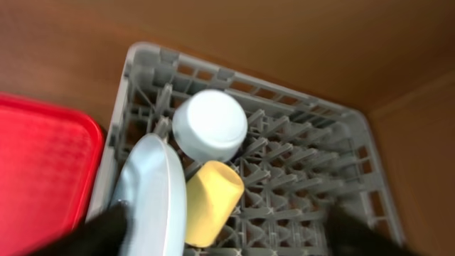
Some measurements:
**Question:** Tell me how far the end effector's fingertips are from the yellow cup located at column 215, row 188.
**Answer:** 167 millimetres from the fingertips.

